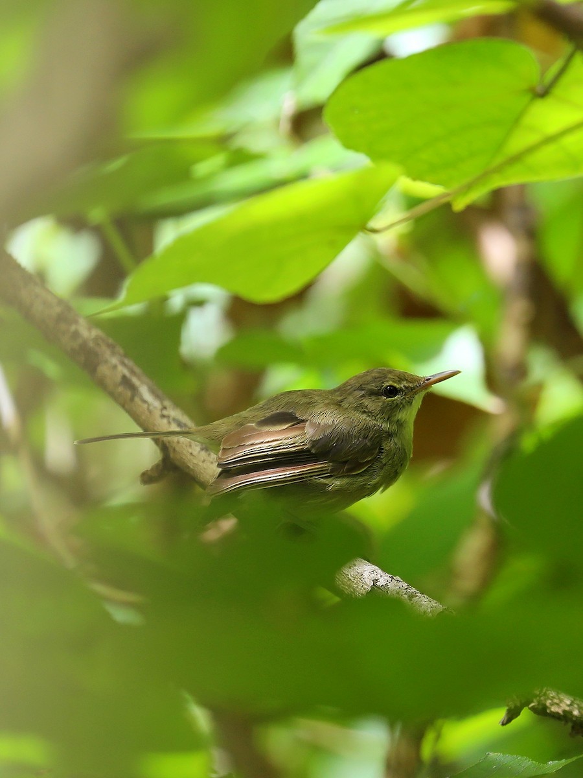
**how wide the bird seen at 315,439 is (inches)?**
~1.7 in.

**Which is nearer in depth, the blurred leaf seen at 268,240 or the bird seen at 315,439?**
The blurred leaf.

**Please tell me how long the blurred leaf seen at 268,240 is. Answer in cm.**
~7.6 cm.

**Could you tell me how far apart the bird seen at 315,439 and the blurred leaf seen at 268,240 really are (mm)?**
~122 mm.

